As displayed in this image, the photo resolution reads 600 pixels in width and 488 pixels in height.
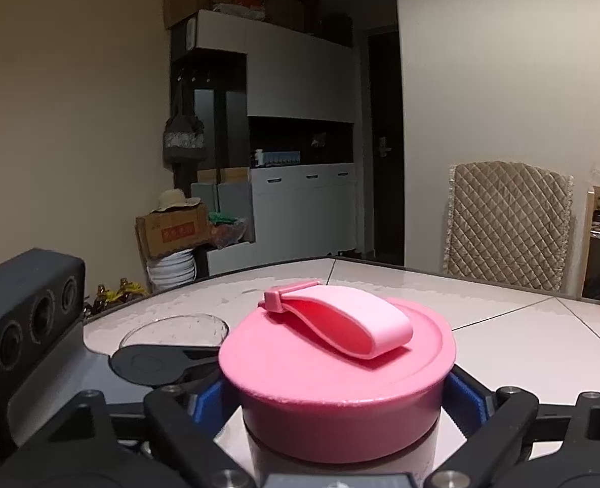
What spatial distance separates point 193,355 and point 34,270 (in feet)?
0.36

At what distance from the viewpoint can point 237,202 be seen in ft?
8.27

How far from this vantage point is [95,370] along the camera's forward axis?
6.37 inches

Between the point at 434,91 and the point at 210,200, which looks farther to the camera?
the point at 210,200

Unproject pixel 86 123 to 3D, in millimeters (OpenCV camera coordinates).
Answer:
(-1290, -747, 1931)

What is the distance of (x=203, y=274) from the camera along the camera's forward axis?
7.511ft

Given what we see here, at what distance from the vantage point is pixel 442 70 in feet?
4.20

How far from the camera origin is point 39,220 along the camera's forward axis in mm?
1790

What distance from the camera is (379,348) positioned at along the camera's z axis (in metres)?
0.12

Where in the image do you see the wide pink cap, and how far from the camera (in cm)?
(338, 386), 10.8 cm

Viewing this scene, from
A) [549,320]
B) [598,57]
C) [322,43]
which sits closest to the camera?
[549,320]

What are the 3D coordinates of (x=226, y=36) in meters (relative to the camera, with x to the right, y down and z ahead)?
(-0.495, -1.329, 2.130)

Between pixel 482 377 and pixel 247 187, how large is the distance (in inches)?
87.88

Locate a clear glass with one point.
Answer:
(173, 332)

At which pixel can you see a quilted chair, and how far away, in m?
(508, 224), 1.074 m

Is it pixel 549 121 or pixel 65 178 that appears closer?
pixel 549 121

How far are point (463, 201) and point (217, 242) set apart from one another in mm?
1574

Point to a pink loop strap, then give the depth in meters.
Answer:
(338, 318), 0.134 meters

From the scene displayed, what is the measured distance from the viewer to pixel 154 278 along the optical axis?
7.038ft

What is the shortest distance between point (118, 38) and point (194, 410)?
8.469 feet

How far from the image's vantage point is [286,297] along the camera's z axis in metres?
0.15
